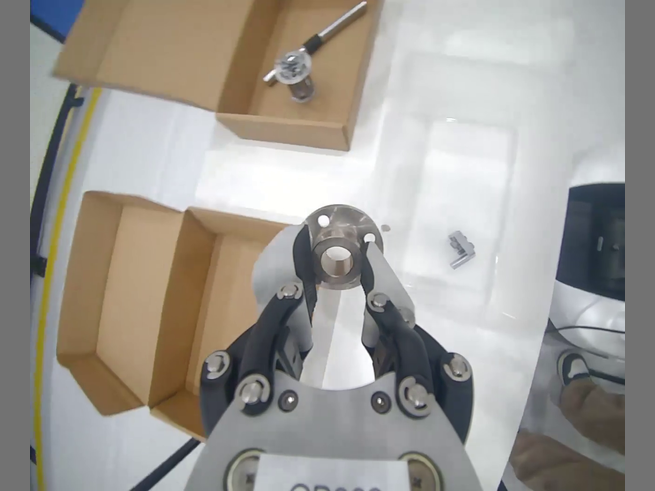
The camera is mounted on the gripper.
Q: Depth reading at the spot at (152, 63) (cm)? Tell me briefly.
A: 33.1 centimetres.
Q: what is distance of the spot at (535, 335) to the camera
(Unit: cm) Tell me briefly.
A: 27.9 centimetres, roughly.
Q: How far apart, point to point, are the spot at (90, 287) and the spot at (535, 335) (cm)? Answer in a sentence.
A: It's about 72.4 centimetres.
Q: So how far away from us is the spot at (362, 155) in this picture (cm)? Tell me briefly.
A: Approximately 35.7 centimetres.
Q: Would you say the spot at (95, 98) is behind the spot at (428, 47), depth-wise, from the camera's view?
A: Yep
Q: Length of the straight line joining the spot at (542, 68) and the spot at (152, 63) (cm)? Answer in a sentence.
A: I get 60.9 centimetres.
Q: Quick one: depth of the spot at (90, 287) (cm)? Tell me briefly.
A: Maybe 38.7 centimetres.
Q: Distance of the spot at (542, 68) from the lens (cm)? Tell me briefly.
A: Around 29.4 centimetres.
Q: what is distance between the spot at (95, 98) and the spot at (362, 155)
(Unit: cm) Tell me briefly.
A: roughly 175.5 centimetres
